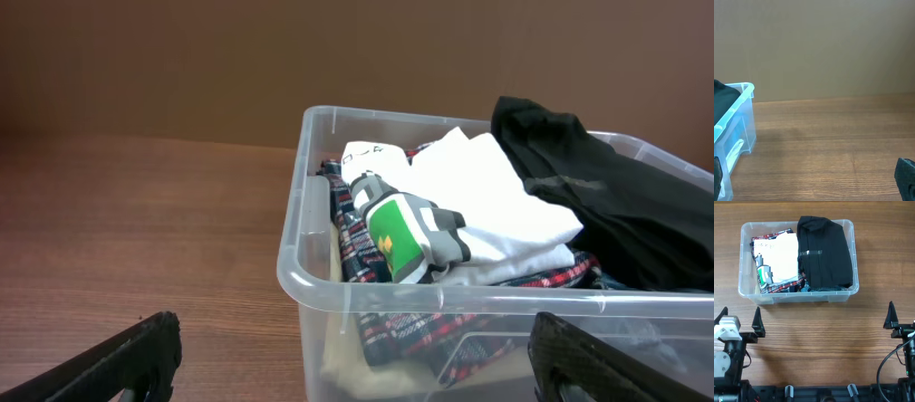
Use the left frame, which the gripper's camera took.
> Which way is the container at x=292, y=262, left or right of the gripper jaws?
Left.
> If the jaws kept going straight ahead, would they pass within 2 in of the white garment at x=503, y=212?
No.
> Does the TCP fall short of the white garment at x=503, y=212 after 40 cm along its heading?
No.
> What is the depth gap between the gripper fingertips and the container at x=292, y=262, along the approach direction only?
6.8 cm.
